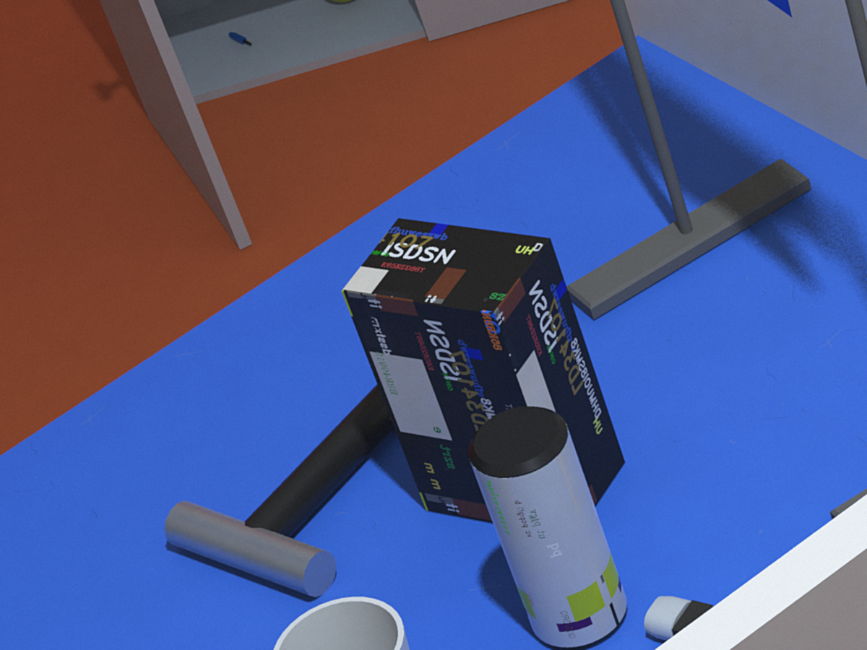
How far is the box at (475,352) from me, looking through this camera? Tell me briefly.
Depth: 1.79 m.

Depth reading at the can at (548,526)? Tell me briefly.
Estimated at 1.73 m.

Compute the depth of the plug at (673,615) in camera coordinates. Answer in a sentence.
It's roughly 1.76 m from the lens.

What depth would a depth sensor at the camera report for the point at (863,136)? Tell me briefly.
Approximately 2.03 m.

